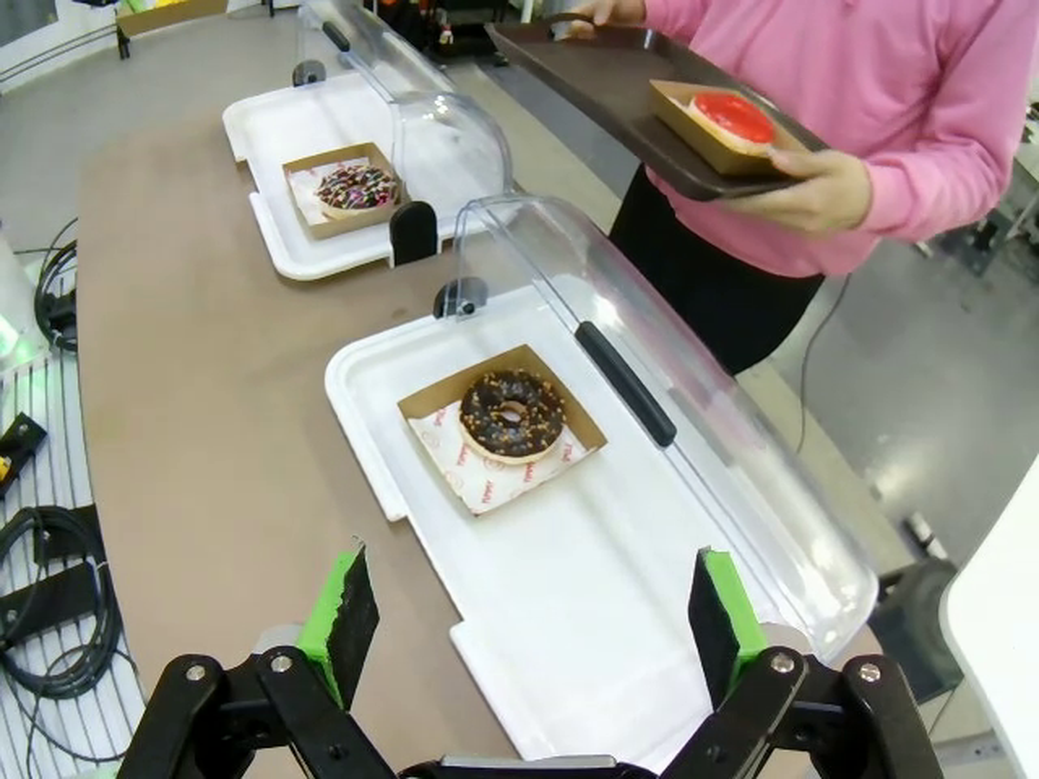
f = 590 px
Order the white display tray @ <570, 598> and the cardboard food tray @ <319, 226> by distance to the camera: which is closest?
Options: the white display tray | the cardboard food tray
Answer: the white display tray
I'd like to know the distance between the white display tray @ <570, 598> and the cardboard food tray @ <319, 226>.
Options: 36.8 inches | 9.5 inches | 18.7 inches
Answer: 18.7 inches
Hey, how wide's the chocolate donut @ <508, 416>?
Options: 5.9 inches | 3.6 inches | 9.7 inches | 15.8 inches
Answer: 3.6 inches
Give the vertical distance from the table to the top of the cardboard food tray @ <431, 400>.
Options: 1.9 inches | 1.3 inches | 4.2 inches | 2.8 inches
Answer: 1.3 inches
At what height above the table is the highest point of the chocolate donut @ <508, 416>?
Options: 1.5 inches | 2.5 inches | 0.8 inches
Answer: 1.5 inches
